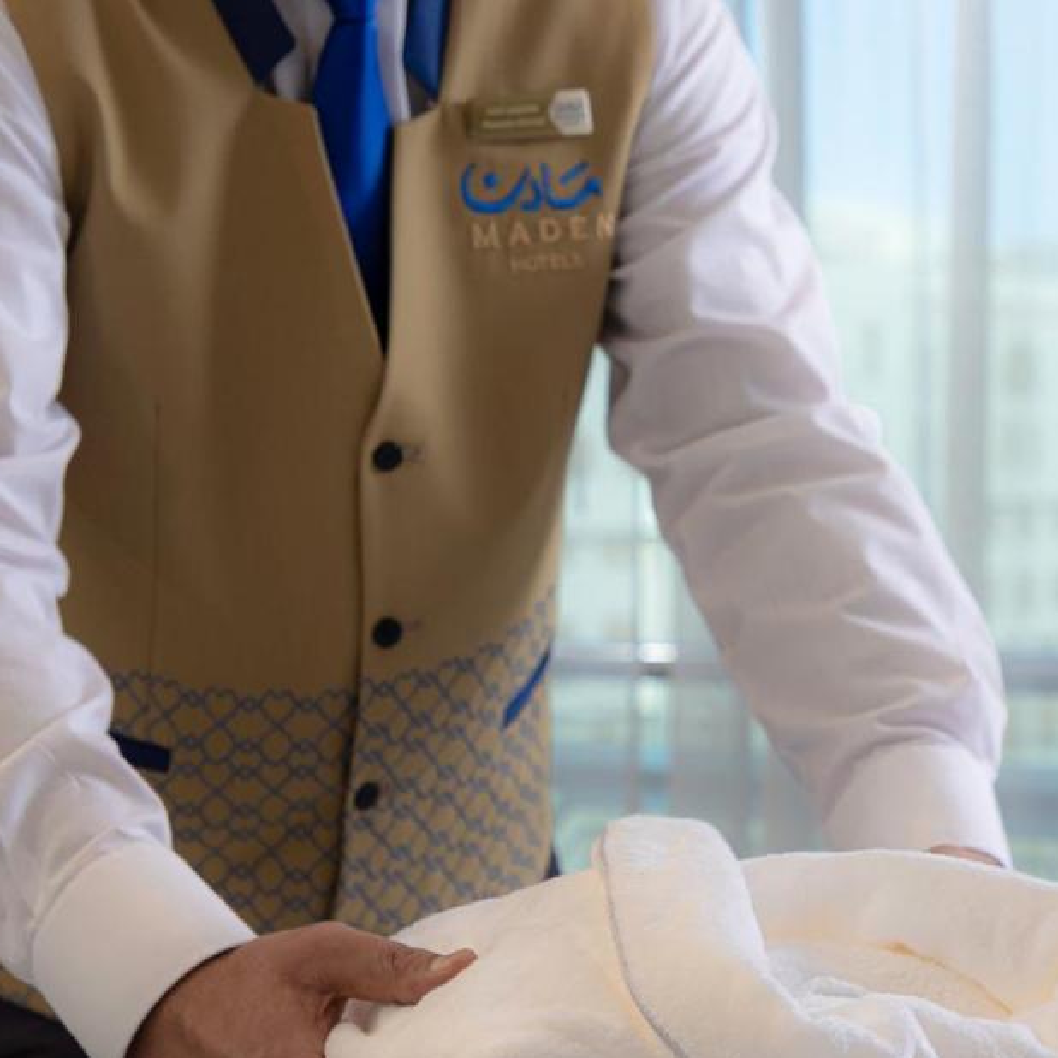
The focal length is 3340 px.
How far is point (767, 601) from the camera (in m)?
1.838
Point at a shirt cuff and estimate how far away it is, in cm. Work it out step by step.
Position in the image: (127, 945)
Opposite edges: (69, 1031), (184, 860)
Apparent size = √((184 - 69)² + (1031 - 860)²) = 206 px
Real size ≈ 8.8 cm
Depth = focal length · real size / apparent size = 3340 · 8.8 / 206 = 142.7 cm
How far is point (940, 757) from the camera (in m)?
1.703
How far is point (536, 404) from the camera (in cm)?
186.3
